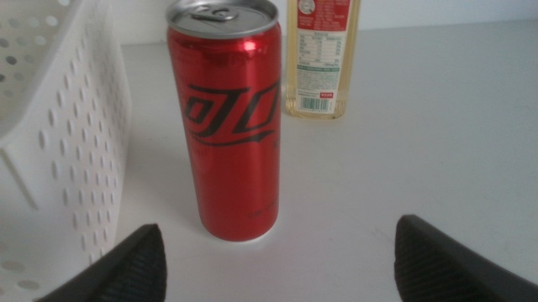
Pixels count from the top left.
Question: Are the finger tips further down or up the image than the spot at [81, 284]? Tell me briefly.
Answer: In the image, the finger tips appear further up.

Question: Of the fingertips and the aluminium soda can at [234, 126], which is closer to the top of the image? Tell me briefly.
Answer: The aluminium soda can at [234, 126] is closer to the top edge than the fingertips.

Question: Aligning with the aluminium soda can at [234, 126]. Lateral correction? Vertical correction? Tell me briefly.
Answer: About 2.1 cm to the left and 1.6 cm up.

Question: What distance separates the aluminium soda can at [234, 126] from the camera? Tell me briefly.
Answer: Close to 18.9 cm.

